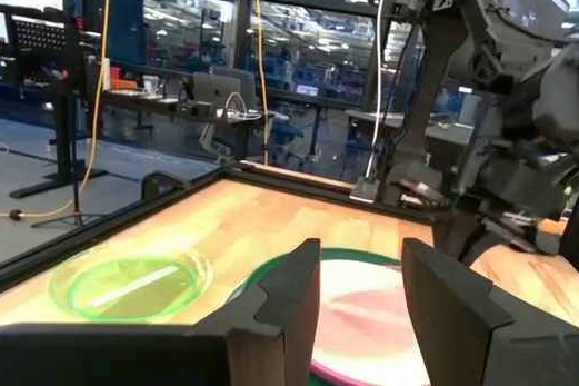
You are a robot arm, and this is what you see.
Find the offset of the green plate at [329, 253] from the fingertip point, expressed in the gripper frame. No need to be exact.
0.01 m left / 0.16 m down / 0.28 m forward
